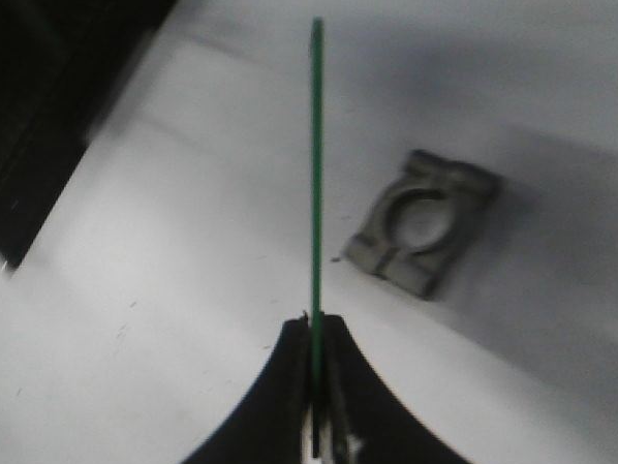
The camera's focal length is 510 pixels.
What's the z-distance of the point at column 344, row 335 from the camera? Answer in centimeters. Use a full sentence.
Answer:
Along the camera's viewing axis, the point at column 344, row 335 is 10.3 cm out.
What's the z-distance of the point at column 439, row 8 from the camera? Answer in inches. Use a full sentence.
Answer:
The estimated depth of the point at column 439, row 8 from the camera is 9.4 in.
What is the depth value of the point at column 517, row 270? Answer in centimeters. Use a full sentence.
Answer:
The z-distance from the camera to the point at column 517, row 270 is 18.9 cm.
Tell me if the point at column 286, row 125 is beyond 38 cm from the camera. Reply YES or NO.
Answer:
NO
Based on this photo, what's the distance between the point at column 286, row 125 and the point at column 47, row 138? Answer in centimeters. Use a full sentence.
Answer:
Measured in 3D, the distance from the point at column 286, row 125 to the point at column 47, row 138 is 17.0 cm.
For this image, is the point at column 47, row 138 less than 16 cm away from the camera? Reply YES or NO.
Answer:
NO
